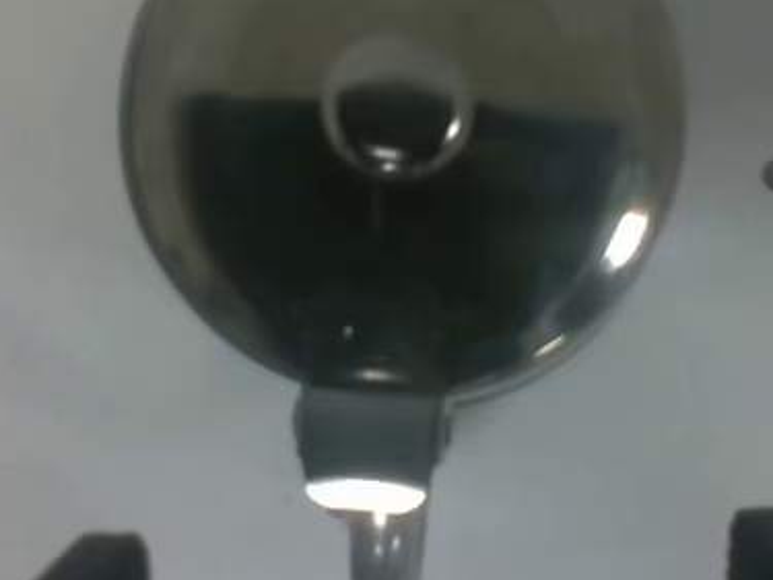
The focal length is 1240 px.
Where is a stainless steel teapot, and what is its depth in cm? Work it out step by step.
Position in the image: (405, 83)
Endpoints: (203, 315), (674, 42)
Span in pixels = √((674 − 203)² + (315 − 42)²) = 544 px
Real span ≈ 7.0 cm
Distance from the camera = focal length × real span ÷ span in pixels = 1240 × 7.0 ÷ 544 = 16.0 cm
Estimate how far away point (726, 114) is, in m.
0.244
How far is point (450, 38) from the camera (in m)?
0.150
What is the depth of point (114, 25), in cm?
25.2
